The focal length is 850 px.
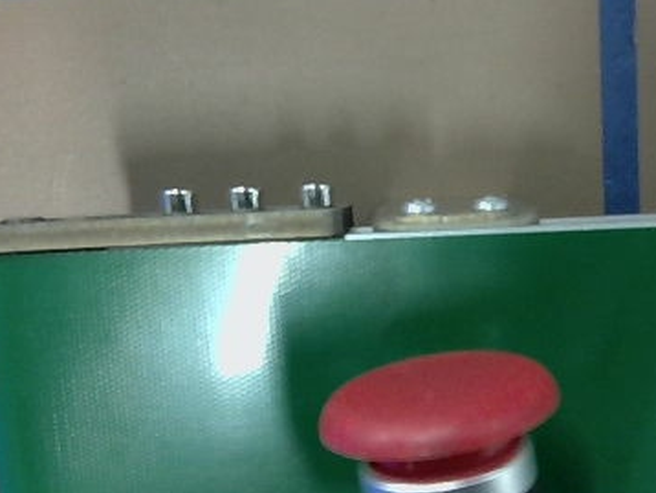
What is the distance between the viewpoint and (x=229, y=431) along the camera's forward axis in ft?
0.591

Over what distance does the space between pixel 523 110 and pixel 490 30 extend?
0.024 m

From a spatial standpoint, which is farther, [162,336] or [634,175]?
[634,175]

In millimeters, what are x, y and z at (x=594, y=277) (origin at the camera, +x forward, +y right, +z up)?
(167, 54, -6)

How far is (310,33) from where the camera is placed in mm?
236

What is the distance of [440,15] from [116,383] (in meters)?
0.128

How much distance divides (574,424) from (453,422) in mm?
44

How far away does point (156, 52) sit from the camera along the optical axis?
0.242m

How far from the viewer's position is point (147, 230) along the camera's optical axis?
0.176 metres

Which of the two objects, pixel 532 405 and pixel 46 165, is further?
pixel 46 165

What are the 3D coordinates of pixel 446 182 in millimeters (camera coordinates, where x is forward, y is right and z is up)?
(236, 33, 18)

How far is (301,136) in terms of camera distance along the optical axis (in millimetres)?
240

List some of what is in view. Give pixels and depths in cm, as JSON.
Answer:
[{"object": "red button", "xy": [438, 407], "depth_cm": 14.3}]

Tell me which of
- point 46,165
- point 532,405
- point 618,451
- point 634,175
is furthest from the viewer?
point 46,165

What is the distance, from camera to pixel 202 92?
0.242 meters

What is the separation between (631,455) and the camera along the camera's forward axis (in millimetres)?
170

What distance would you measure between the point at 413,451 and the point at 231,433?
0.053m

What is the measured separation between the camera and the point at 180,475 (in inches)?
7.20
